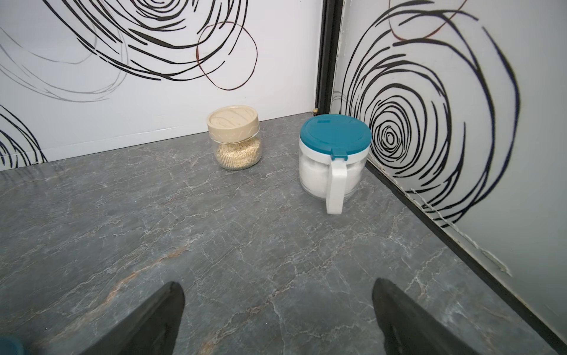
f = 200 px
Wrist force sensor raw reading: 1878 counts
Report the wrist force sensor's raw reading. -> 1878 counts
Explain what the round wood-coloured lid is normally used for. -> It closes the jar and keeps the contents inside.
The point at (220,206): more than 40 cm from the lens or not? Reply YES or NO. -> NO
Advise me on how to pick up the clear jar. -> Grip its sides gently, keep upright
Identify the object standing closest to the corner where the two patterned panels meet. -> White container with teal lid and handle
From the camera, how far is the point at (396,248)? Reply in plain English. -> 21.3 cm, roughly.
